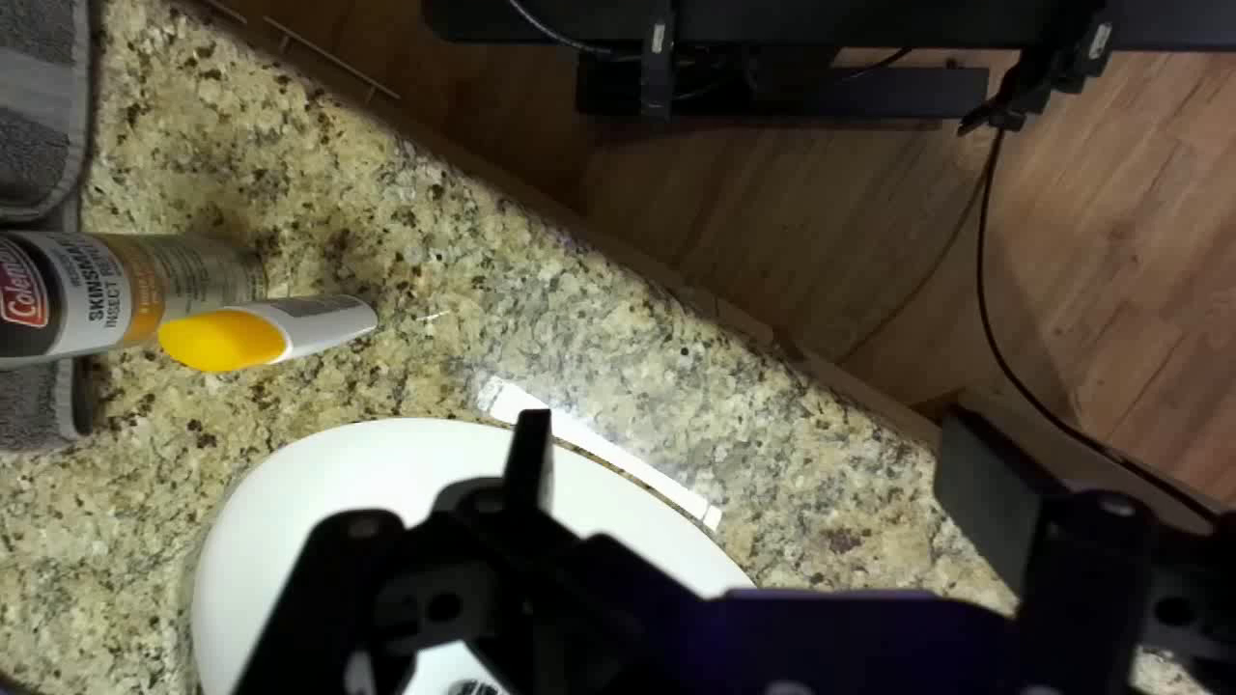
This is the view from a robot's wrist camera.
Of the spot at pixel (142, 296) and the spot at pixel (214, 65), the spot at pixel (214, 65) is lower.
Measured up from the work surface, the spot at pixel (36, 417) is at 3.0 cm.
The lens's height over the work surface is 35.9 cm.
